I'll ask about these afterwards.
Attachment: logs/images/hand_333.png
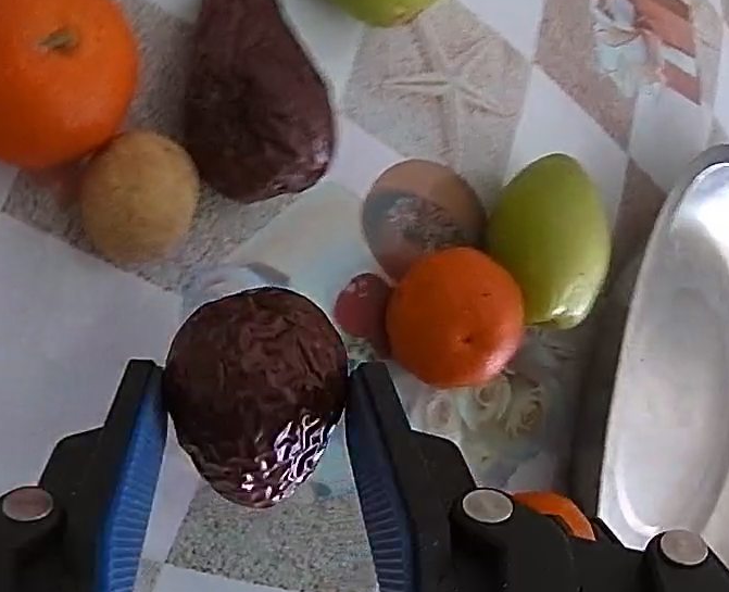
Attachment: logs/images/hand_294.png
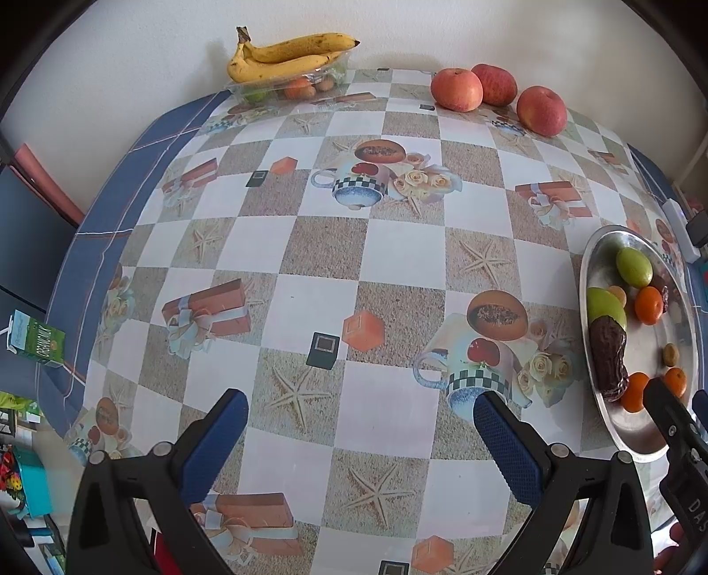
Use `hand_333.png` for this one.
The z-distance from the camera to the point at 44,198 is 13.0 cm.
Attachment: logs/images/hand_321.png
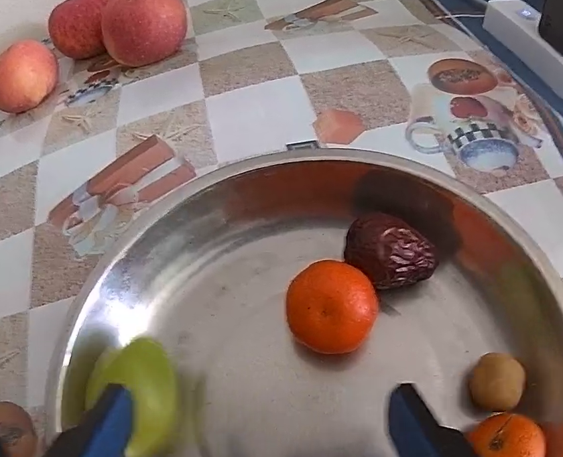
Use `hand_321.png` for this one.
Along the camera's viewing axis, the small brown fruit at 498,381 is 15.0 cm out.
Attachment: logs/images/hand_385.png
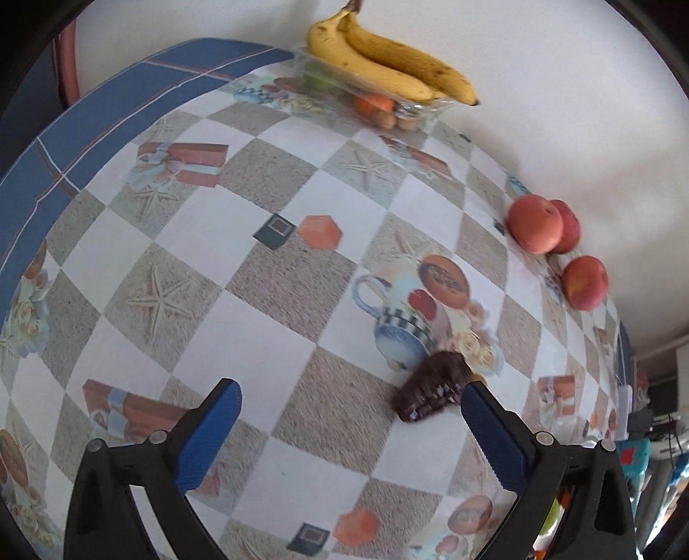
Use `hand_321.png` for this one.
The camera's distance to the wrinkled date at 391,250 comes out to 17.5 cm.
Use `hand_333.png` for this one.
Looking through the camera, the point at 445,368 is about 17.0 cm away.
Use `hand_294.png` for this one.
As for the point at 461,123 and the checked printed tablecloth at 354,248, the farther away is the point at 461,123.
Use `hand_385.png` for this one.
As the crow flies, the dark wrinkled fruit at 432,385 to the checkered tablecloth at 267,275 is 12.2 cm.
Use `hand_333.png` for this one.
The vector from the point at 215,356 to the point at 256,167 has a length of 4.5 cm.
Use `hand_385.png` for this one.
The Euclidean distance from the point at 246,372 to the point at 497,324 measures 20.5 cm.
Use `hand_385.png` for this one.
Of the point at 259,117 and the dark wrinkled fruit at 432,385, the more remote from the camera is the point at 259,117.
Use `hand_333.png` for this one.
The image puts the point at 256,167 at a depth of 13.2 cm.
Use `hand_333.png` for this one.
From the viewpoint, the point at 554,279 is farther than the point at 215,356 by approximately 7.4 cm.
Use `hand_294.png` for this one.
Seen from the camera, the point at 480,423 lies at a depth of 10.0 cm.
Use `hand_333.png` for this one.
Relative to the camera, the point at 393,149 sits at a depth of 18.6 cm.
